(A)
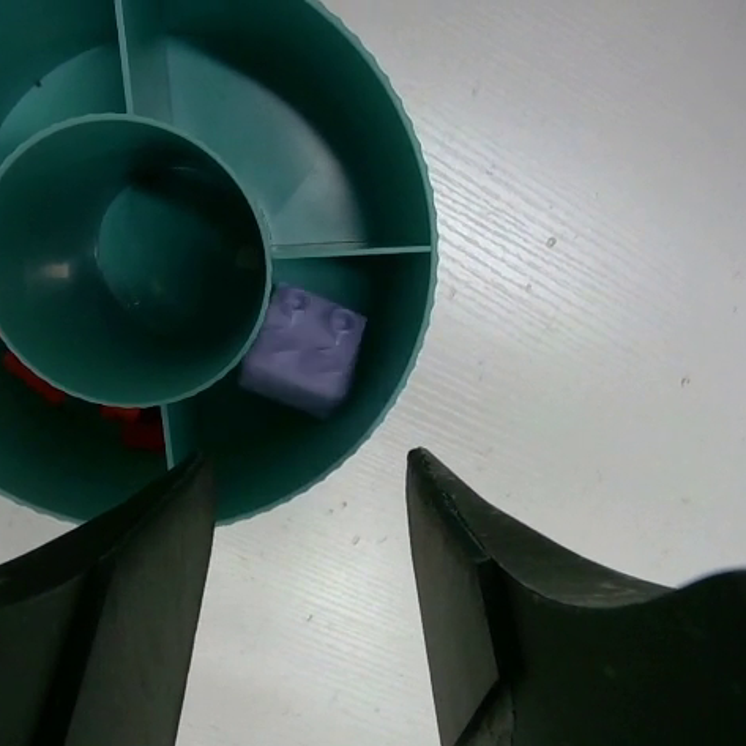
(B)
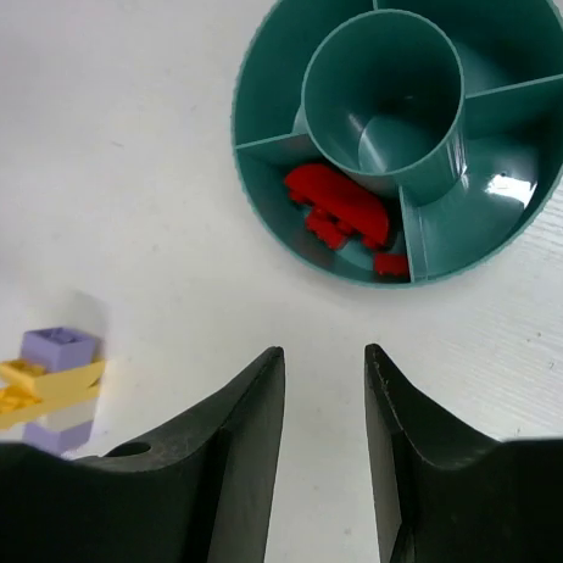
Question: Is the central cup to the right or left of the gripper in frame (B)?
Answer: right

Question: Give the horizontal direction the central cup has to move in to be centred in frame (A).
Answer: right

